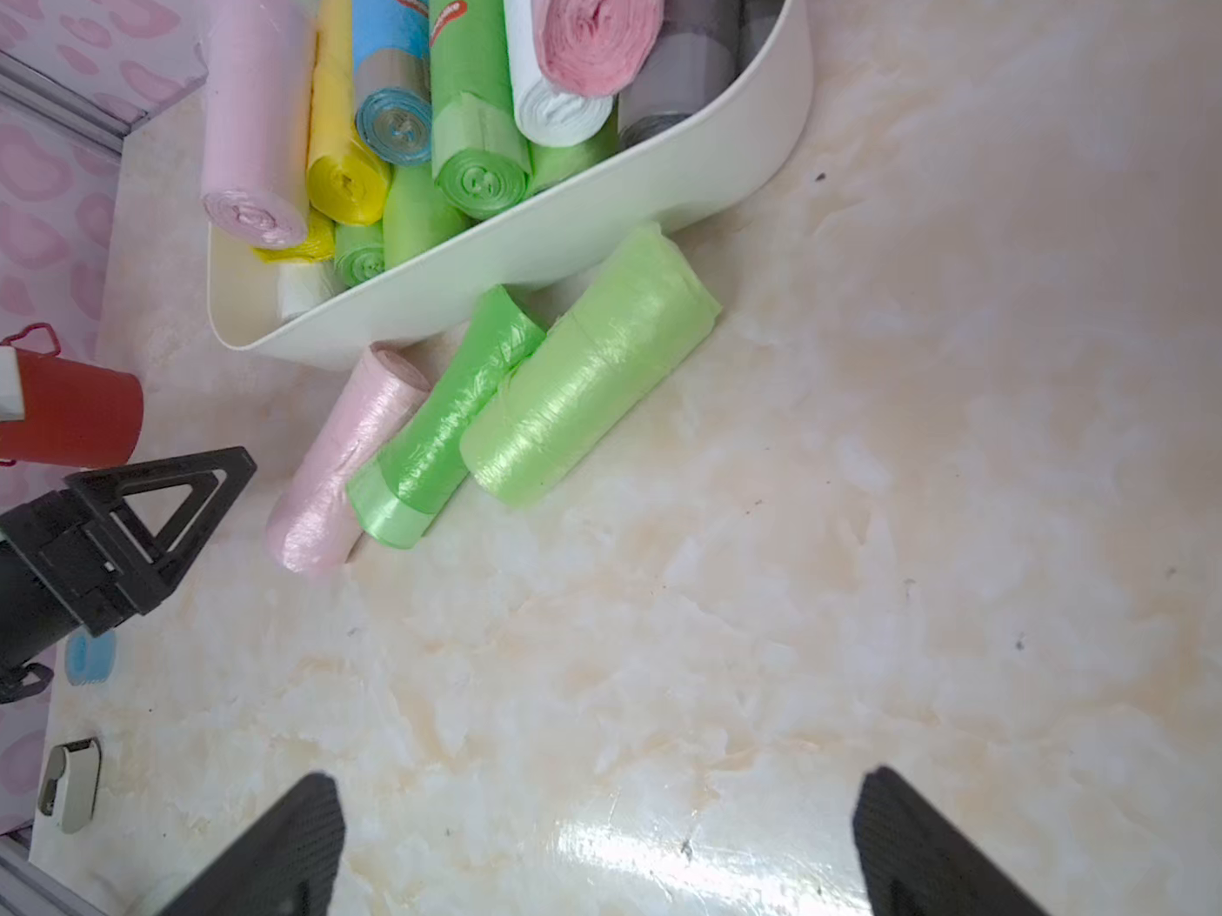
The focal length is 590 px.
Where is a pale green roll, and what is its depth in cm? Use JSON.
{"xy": [359, 240], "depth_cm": 35.4}
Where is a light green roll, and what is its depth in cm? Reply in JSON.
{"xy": [643, 316], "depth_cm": 25.4}
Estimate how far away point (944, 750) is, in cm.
21.9
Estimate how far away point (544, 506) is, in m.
0.321
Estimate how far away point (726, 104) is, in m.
0.211
